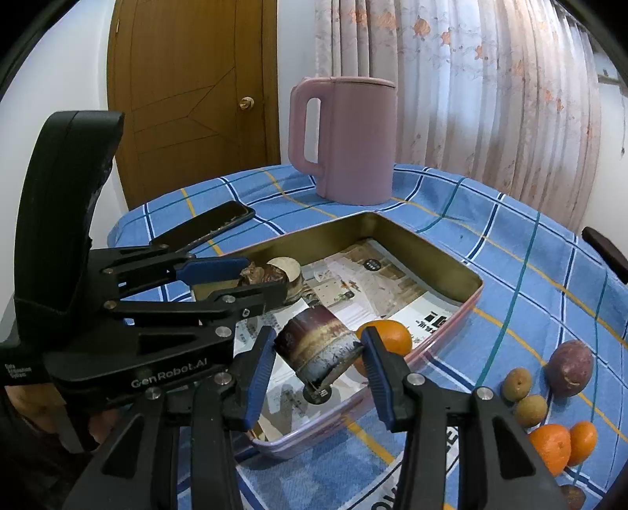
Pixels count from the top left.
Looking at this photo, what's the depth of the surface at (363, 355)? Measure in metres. 0.104
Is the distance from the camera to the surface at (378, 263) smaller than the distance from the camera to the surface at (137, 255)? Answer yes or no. no
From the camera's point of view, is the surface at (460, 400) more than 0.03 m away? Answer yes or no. yes
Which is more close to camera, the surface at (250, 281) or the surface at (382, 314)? surface at (250, 281)
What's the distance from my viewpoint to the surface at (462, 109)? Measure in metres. 0.799
